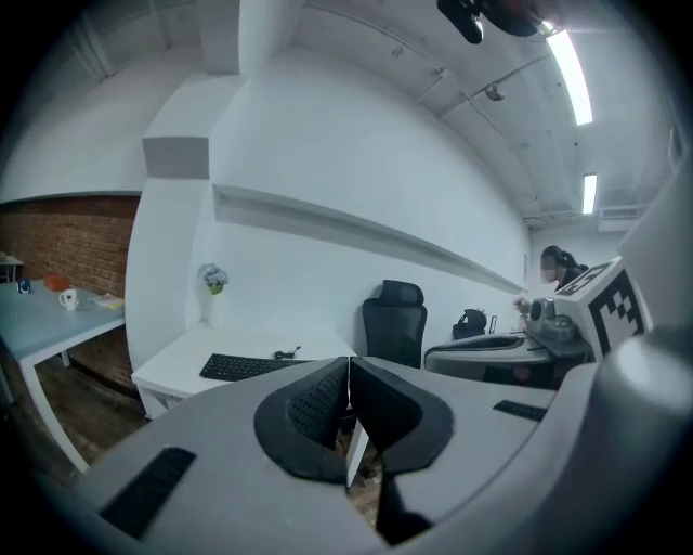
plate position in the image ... Not in this picture.
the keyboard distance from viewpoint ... 18.4 inches.
